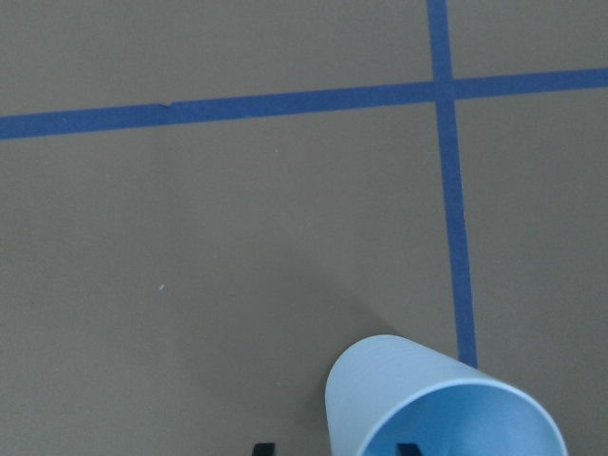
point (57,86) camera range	19.4 cm
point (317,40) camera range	20.8 cm
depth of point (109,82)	19.7 cm
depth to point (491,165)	22.4 cm
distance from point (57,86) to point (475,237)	21.0 cm
